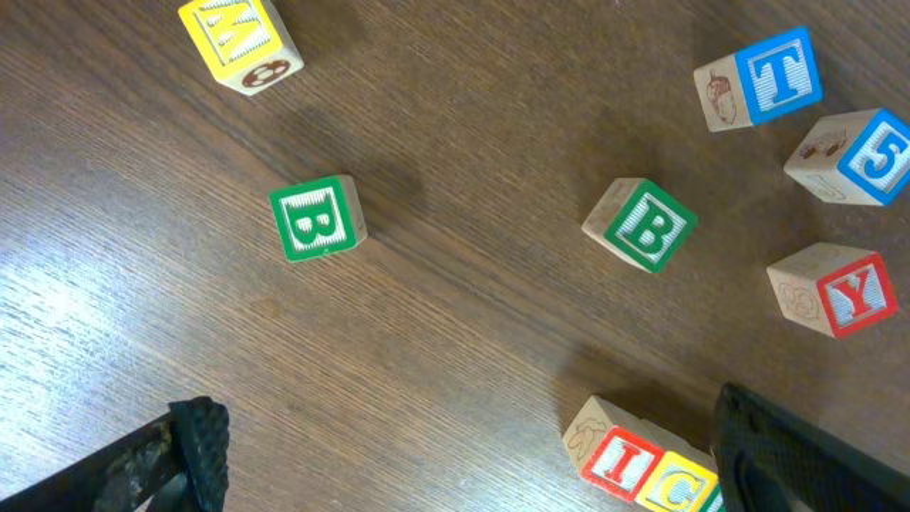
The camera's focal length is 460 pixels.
- If this photo were flipped horizontally, would the wooden cube near column 829, row 282 appear on the left or right side of the gripper?
- left
- If a curtain were drawn across the photo starting from the right edge, would the wooden cube near column 829, row 282 be hidden before the centre is?
- yes
- If you pan a magnifier upward starting at the photo's bottom edge, which of the block near column 759, row 84 or the wooden cube near column 829, row 282 does it pass over first?
- the wooden cube
